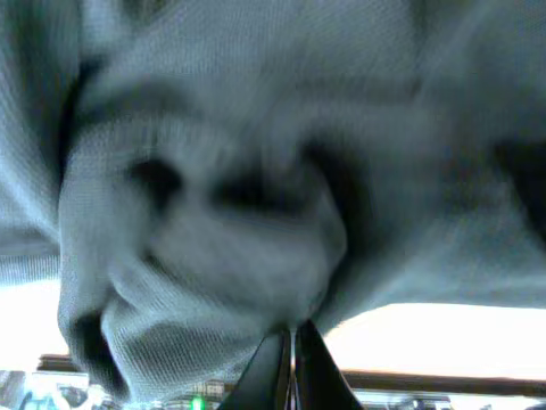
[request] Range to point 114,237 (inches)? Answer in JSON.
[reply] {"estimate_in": 3.9}
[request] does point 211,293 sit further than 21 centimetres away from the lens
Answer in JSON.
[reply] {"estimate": false}
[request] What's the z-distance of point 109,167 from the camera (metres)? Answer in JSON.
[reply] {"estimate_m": 0.091}
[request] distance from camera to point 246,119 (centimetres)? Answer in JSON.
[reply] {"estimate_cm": 9.1}
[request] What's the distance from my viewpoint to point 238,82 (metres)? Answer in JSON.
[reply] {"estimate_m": 0.086}
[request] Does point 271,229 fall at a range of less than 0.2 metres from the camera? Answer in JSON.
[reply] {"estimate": true}
